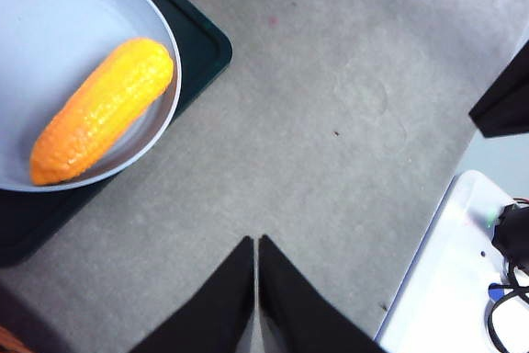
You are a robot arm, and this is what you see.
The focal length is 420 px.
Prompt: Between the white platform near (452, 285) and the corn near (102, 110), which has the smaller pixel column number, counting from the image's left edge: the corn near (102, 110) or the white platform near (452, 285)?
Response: the corn

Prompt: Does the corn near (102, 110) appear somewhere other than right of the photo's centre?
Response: yes

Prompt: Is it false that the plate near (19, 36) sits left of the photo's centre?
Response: no

